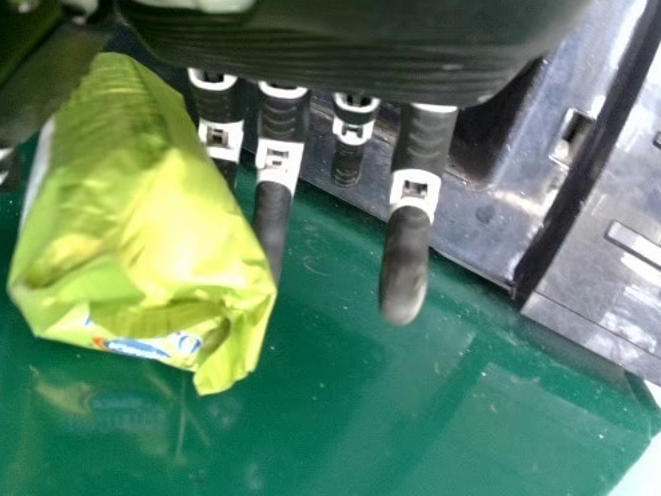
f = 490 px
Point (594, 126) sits 7.8 in from the camera.
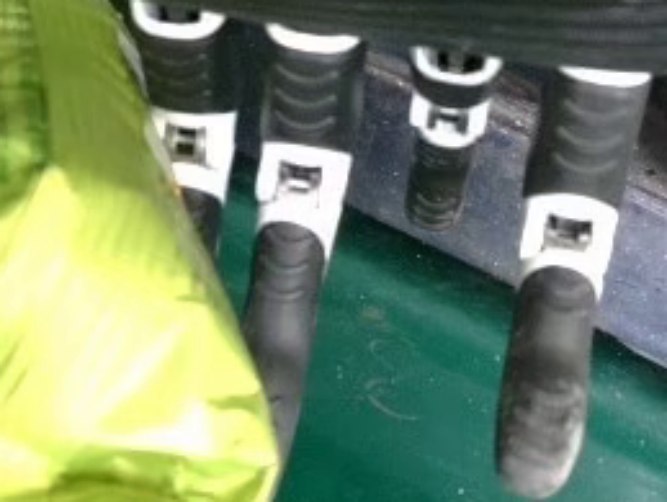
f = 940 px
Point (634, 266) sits 8.6 in from the camera.
